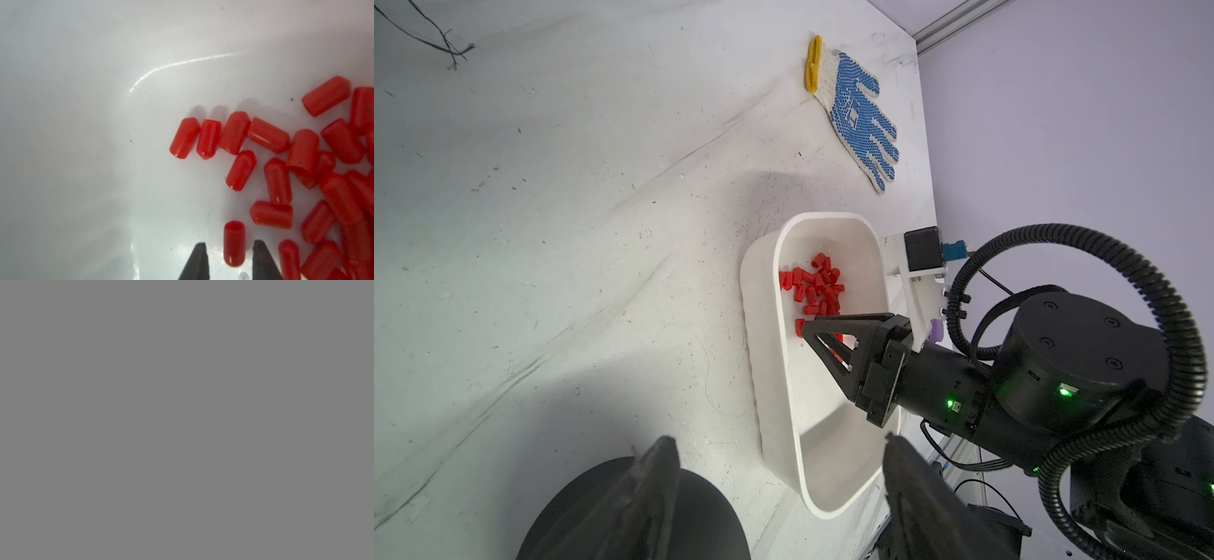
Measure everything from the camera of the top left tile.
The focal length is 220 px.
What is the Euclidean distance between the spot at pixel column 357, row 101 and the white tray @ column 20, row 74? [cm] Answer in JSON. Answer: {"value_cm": 12.8}
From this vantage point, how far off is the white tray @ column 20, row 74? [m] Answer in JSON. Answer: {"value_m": 0.089}
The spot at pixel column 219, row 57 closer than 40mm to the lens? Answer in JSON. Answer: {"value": false}
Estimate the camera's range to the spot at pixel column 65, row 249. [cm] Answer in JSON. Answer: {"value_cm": 11.2}
